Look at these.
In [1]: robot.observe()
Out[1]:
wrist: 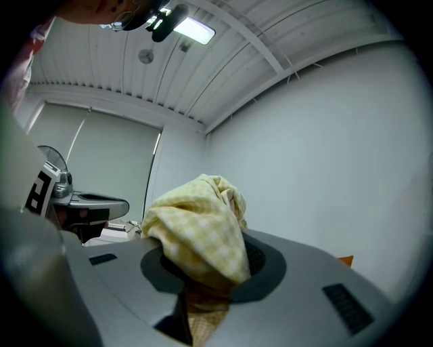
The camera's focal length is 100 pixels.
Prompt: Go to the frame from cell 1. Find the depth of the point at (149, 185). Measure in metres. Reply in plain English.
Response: 1.45 meters, roughly.

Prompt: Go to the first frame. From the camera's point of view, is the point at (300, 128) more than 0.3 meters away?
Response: yes

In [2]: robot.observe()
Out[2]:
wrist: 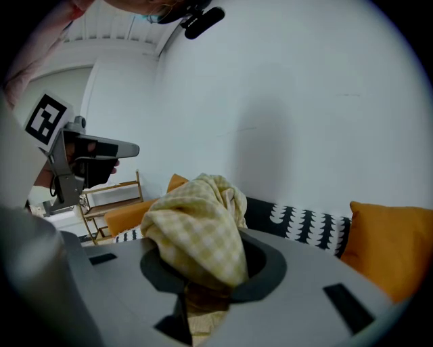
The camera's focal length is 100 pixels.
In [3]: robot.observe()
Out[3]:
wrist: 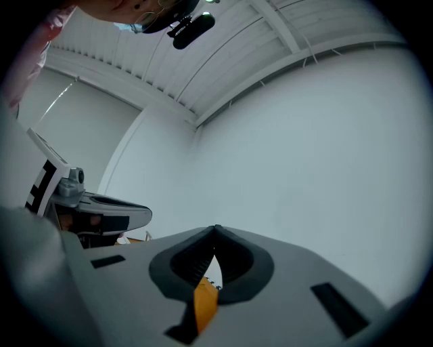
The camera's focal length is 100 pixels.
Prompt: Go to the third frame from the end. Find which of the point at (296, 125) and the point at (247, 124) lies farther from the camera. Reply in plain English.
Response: The point at (247, 124) lies farther out.

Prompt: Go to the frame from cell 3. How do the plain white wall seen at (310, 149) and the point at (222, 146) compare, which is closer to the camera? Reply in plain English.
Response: The plain white wall seen at (310, 149) is the nearer one.

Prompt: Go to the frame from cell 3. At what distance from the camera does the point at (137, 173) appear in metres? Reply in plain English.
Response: Depth: 1.02 meters.

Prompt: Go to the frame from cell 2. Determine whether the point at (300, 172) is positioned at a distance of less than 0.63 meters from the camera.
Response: yes

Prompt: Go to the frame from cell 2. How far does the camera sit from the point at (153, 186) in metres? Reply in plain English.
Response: Roughly 0.96 meters from the viewpoint.

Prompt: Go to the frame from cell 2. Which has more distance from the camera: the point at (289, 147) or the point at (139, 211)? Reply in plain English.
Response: Looks like the point at (139, 211).

